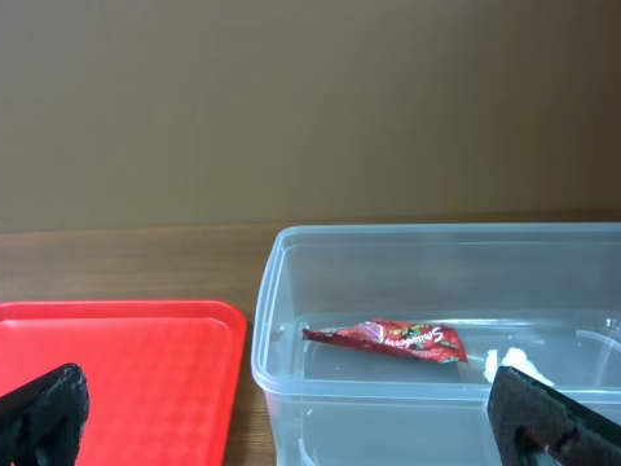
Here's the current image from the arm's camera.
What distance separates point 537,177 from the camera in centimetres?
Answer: 60.3 cm
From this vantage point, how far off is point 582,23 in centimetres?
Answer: 51.2 cm
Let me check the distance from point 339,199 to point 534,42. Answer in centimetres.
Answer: 30.8 cm
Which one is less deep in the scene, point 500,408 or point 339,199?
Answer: point 500,408
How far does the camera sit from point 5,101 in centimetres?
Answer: 52.5 cm
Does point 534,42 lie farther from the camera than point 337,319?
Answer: yep
